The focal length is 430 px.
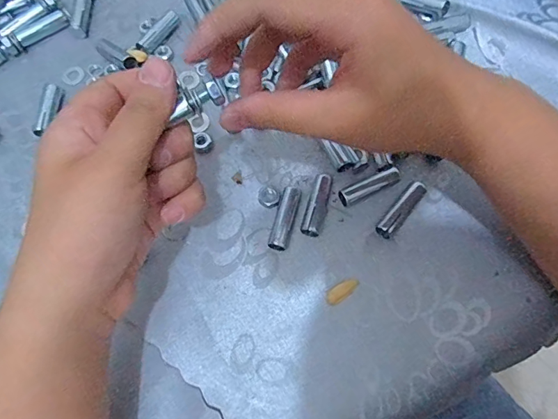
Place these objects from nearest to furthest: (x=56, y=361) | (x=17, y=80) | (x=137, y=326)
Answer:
(x=56, y=361) < (x=137, y=326) < (x=17, y=80)

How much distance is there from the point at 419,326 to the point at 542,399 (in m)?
0.92

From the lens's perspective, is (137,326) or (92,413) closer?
(92,413)

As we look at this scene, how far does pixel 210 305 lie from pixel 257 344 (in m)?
0.04

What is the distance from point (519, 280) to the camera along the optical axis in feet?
0.83

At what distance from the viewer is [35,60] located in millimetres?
318

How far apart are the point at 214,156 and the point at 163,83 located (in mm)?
109

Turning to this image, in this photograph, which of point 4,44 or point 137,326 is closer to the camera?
point 137,326

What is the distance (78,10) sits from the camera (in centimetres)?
32.0

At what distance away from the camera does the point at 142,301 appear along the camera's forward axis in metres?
0.25

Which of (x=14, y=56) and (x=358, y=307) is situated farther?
(x=14, y=56)

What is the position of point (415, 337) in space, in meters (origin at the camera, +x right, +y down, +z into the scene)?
(0.076, 0.071, 0.243)

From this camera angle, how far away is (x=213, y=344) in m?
0.24

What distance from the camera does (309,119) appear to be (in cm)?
19.1

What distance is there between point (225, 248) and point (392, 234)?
10.2 cm

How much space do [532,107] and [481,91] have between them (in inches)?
1.34

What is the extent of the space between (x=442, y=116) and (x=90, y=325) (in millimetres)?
172

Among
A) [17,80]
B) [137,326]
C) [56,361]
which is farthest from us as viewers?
[17,80]

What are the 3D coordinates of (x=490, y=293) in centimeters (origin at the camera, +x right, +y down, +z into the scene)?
(12.2, 4.8, 25.1)

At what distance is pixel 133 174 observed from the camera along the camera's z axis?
16.8 centimetres

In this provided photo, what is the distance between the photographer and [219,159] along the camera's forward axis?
28.6 centimetres

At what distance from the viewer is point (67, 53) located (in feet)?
1.05

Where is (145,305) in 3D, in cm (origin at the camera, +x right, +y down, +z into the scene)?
(-7.7, 5.5, 24.8)
